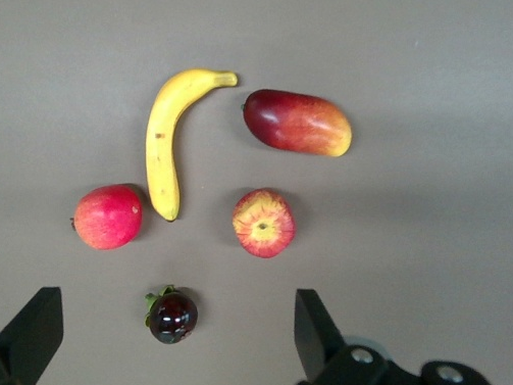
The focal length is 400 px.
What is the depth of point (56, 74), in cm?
50.1
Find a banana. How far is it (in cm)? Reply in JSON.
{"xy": [187, 86], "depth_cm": 44.9}
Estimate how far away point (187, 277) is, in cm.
51.2
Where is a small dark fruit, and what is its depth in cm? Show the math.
Pixel: (171, 319)
Endpoints: (157, 294), (185, 337)
Size in the image = sqrt((185 - 157)^2 + (337 - 294)^2) = 51 px
Actual size: about 6.1 cm
Depth = focal length * actual size / size in the image = 400 * 6.1 / 51 = 47.8 cm
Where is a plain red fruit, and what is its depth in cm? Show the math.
Pixel: (108, 217)
Endpoints: (73, 217), (141, 217)
Size in the image = 141 - 73 = 68 px
Actual size: about 7.7 cm
Depth = focal length * actual size / size in the image = 400 * 7.7 / 68 = 45.3 cm
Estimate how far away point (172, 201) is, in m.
0.470
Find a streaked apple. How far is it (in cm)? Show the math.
Pixel: (262, 217)
Endpoints: (248, 192), (279, 252)
Size in the image = sqrt((279 - 248)^2 + (252 - 192)^2) = 68 px
Actual size: about 7.4 cm
Depth = focal length * actual size / size in the image = 400 * 7.4 / 68 = 43.5 cm
